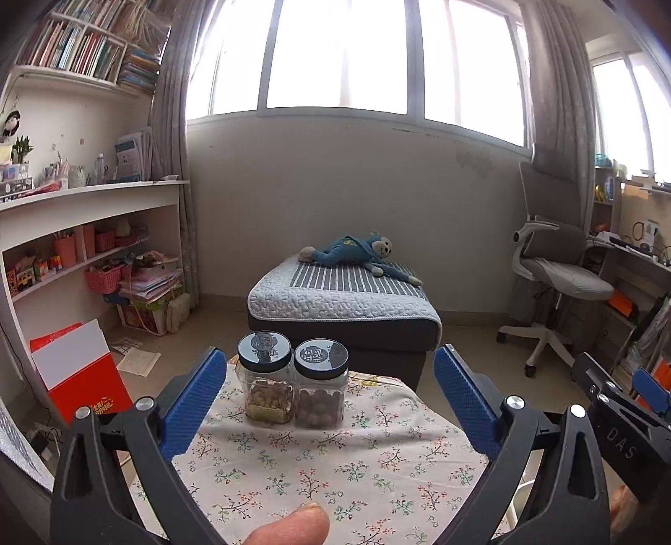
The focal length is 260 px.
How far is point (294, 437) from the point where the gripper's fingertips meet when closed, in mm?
368

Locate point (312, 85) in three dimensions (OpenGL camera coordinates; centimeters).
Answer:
(-9.2, 96.8, -104.1)

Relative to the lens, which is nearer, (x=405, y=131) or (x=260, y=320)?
(x=260, y=320)

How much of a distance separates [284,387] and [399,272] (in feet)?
2.021

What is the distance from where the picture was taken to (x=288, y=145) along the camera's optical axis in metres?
1.118

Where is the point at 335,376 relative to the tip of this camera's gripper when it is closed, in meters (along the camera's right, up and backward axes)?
(0.009, -0.123, -0.262)

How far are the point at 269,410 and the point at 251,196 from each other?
41.30 inches

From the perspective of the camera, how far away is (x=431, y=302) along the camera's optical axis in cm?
134.7

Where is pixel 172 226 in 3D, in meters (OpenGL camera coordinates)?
(-0.812, 0.264, -1.138)

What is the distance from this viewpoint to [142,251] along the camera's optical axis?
1124 mm

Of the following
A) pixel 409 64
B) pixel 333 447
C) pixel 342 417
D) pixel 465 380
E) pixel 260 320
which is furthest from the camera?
pixel 409 64

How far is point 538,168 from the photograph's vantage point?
97.2 cm

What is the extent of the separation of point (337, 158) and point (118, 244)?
3.741 feet

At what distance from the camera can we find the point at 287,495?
0.289 m

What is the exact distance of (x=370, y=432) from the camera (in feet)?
1.359

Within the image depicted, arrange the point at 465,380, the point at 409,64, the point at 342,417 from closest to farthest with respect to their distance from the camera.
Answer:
the point at 465,380 < the point at 342,417 < the point at 409,64

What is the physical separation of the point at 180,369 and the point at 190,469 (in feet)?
2.271

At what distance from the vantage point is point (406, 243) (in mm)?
1248

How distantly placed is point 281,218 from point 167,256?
64.8 centimetres

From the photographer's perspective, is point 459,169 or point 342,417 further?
point 459,169

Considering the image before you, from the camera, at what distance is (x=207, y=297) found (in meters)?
1.372

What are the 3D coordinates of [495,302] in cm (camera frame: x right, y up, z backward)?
(99.4, -15.1, -132.3)

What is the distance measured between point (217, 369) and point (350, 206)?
117.4 centimetres

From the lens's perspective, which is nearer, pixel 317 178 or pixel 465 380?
pixel 465 380

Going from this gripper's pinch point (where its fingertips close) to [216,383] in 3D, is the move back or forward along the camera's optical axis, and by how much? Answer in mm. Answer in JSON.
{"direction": "back", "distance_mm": 32}

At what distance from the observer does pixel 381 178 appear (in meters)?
1.153

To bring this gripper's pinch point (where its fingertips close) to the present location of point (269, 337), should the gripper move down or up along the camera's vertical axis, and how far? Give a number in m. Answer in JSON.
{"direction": "down", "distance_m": 0.070}
